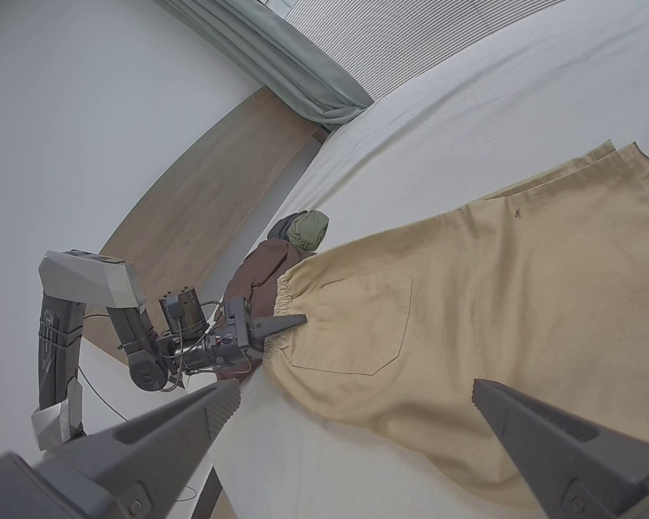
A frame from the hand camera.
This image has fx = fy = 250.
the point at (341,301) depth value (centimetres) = 31.3
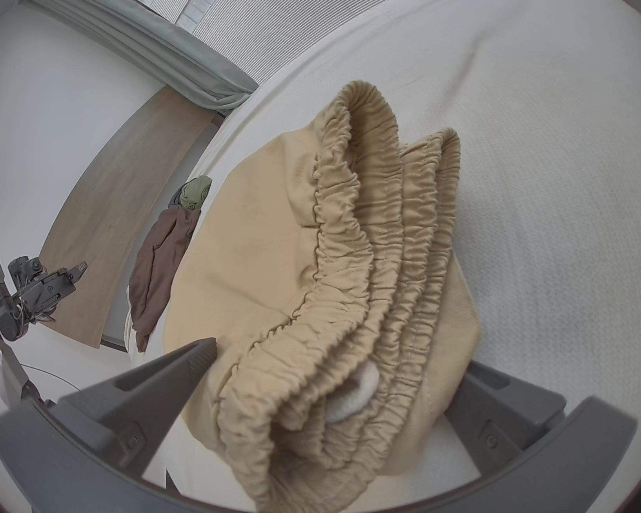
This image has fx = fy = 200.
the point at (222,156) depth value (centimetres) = 51.6
